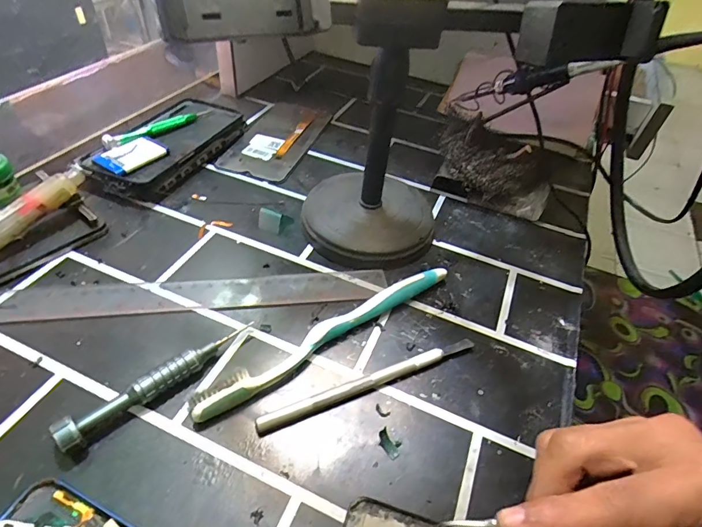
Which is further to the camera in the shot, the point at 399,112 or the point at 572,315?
the point at 399,112

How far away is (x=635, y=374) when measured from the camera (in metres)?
1.212

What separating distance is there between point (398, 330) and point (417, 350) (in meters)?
0.018

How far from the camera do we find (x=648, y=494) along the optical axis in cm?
16.4

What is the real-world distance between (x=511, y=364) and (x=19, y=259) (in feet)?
1.101

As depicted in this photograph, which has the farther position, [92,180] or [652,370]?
[652,370]

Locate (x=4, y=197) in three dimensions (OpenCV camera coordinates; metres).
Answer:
(-0.248, -0.047, 0.304)

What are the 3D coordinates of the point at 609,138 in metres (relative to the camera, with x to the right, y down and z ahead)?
(0.440, -0.212, 0.721)

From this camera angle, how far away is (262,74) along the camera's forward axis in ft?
1.551

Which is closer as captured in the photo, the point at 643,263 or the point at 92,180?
the point at 92,180

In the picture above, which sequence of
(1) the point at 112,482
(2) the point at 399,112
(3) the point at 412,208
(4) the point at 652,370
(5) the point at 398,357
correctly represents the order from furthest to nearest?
1. (4) the point at 652,370
2. (2) the point at 399,112
3. (3) the point at 412,208
4. (5) the point at 398,357
5. (1) the point at 112,482

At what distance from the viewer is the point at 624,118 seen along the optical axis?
0.685 m

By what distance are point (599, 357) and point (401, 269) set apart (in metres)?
1.179

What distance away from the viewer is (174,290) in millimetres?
287

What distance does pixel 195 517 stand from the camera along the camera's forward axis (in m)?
0.197

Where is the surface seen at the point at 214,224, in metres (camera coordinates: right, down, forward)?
(-0.109, -0.031, 0.337)

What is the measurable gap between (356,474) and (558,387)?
135 mm

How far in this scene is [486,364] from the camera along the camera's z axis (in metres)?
0.266

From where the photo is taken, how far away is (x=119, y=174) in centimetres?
33.9

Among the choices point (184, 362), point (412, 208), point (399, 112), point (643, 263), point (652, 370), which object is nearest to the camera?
point (184, 362)

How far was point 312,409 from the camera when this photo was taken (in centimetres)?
23.1

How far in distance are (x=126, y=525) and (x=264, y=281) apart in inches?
6.20

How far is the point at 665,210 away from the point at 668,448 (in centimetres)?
251.6
